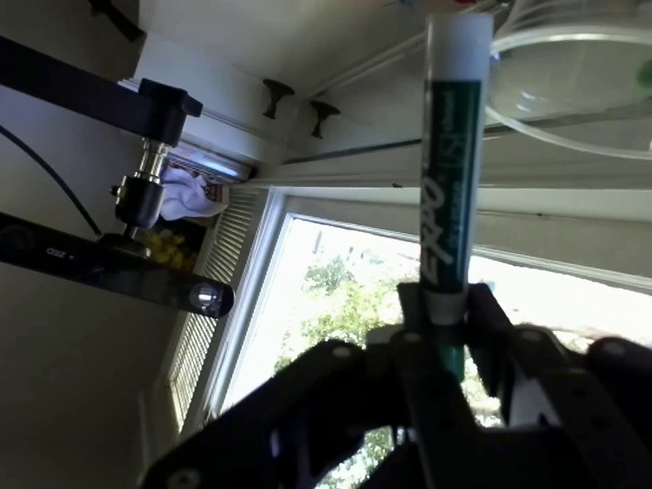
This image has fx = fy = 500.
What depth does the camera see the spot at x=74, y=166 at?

Estimated at 1.92 m.

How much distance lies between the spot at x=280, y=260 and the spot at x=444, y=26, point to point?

I'd say 1.17 m.

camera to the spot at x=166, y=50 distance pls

Its depth is about 1.26 m.

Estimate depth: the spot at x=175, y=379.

1.83 m.

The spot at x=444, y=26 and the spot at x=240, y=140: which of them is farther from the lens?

The spot at x=240, y=140, it's more distant.

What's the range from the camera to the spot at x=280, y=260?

It's 1.28 m away.

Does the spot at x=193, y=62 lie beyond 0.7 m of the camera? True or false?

true

